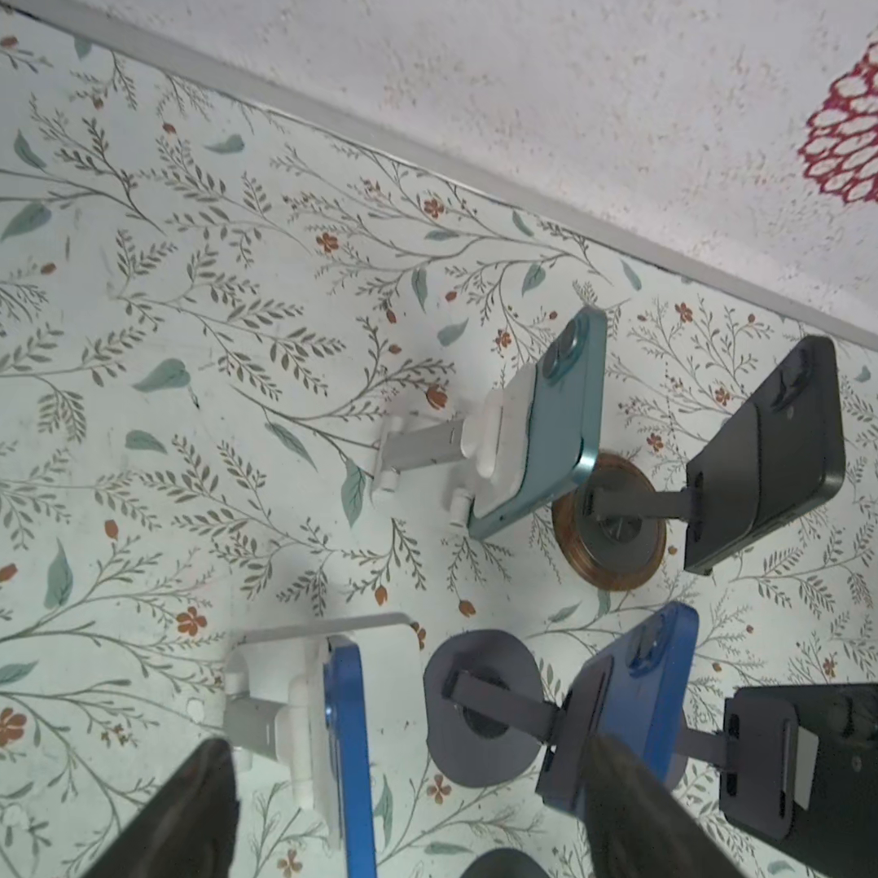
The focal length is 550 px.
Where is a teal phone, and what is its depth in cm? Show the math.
Position in the image: (551, 423)
Endpoints: (524, 516), (584, 307)
Span in pixels = sqrt((584 - 524)^2 + (516 - 307)^2) = 217 px
True span ≈ 8.7 cm
Depth = focal length * true span / span in pixels = 550 * 8.7 / 217 = 22.1 cm
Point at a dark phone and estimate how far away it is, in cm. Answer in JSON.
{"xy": [768, 467], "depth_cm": 25.1}
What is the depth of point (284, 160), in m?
0.39
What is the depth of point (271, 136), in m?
0.39
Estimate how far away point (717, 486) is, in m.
0.31
